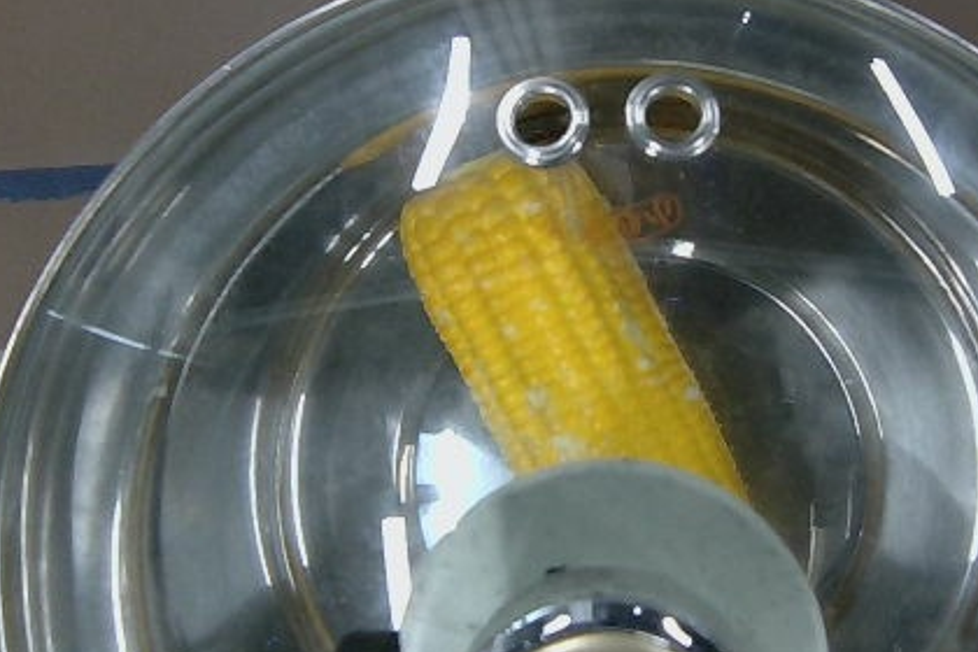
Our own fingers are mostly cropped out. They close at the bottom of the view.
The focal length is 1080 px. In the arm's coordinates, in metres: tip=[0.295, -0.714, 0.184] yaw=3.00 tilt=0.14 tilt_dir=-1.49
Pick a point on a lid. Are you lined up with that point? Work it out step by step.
Lid: pixel (529, 210)
Where the gripper would land: (724, 646)
Offset right in the image ≈ -0.039 m
Offset up in the image ≈ 0.071 m
Image right, in the arm's axes = (cos(yaw), sin(yaw)) = (cos(3.00), sin(3.00)) = (-0.990, 0.141)
Image up, in the arm's axes = (-sin(yaw), cos(yaw)) = (-0.141, -0.990)
Move = offset right * image right + offset up * image up = -0.039 * (-0.990, 0.141) + 0.071 * (-0.141, -0.990) = (0.029, -0.076) m
New position = tip + move = (0.295, -0.714) + (0.029, -0.076) = (0.324, -0.790) m
Length of the move = sqrt(0.029^2 + (-0.076)^2) = 0.081 m
Lined up (within 0.02 m)? 0.081 >= 0.02, so no
